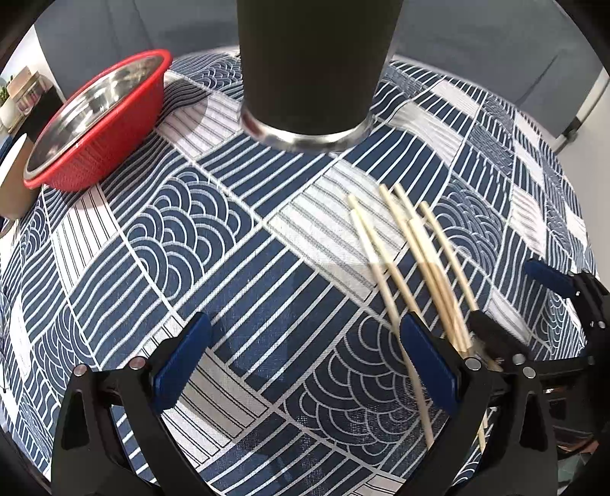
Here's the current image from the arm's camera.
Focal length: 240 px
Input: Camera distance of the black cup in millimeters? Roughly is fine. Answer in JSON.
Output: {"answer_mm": 106}
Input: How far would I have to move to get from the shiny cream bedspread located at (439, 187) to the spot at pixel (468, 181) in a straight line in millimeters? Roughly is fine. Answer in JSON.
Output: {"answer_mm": null}
